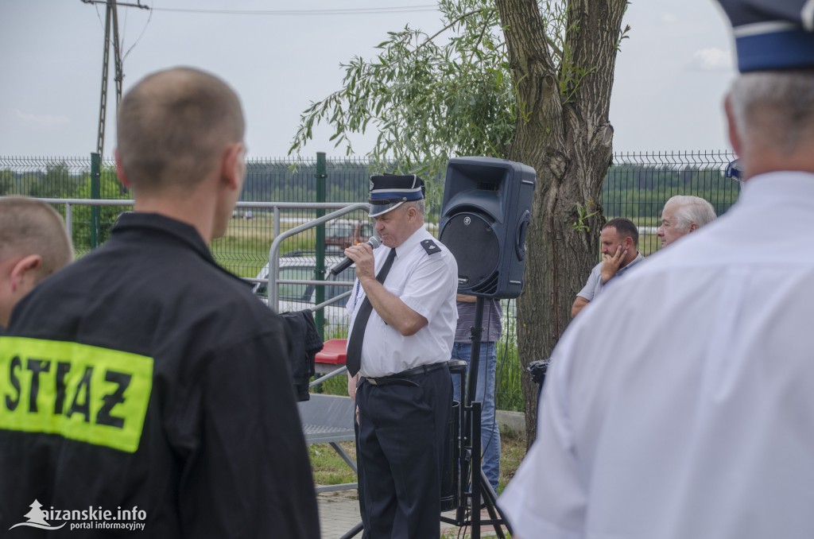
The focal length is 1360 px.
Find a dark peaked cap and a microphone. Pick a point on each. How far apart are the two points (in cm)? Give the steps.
Dark peaked cap: pixel (393, 191), depth ≈ 443.1 cm
Microphone: pixel (349, 261), depth ≈ 442.4 cm
Gap in the image plane ≈ 27.0 cm
Depth gap = 443.1 − 442.4 = 0.7 cm
Straight-line distance = √(gap in the image plane² + depth gap²) = √(27.0² + 0.7²) = 27.0 cm
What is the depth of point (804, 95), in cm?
224.2
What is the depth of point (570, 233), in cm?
516.4
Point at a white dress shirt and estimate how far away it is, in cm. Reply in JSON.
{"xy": [420, 296], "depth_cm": 426.0}
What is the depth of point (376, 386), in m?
4.327
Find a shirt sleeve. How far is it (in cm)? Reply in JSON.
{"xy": [431, 285], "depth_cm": 430.4}
